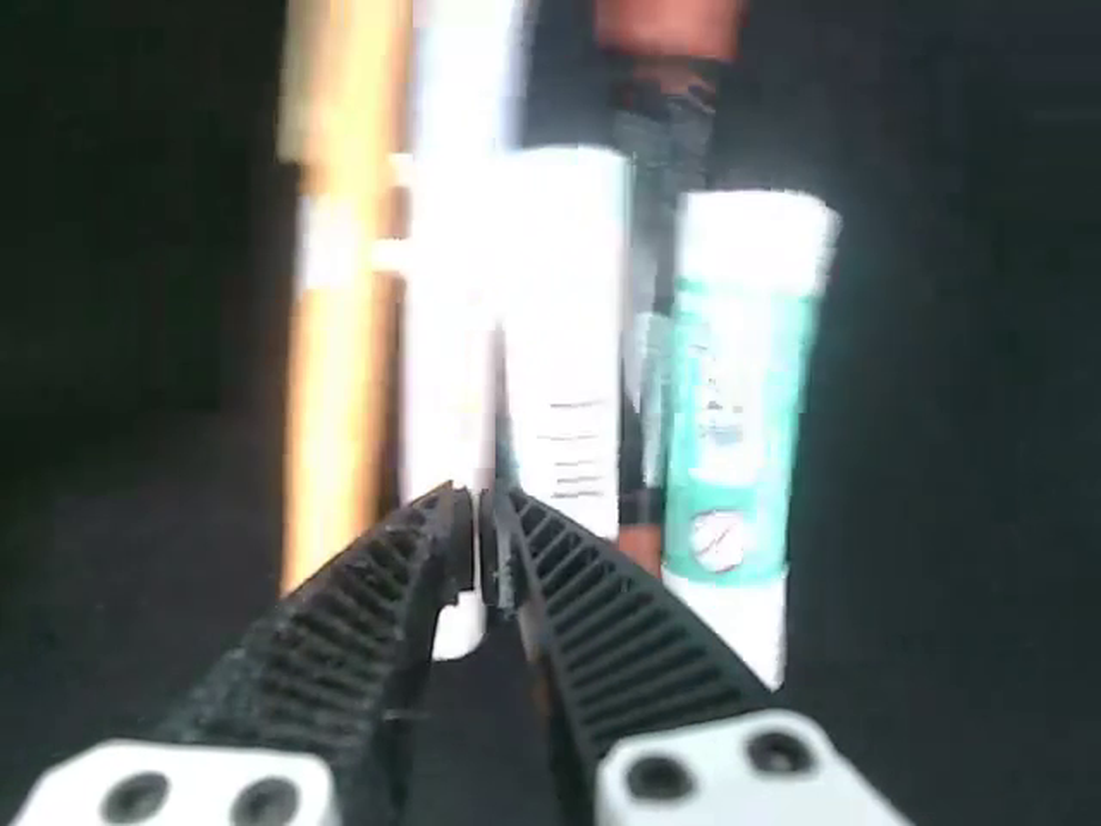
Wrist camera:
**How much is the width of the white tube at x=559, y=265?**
1.7cm

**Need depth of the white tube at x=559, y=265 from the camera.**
11.5cm

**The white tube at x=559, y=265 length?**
5.3cm

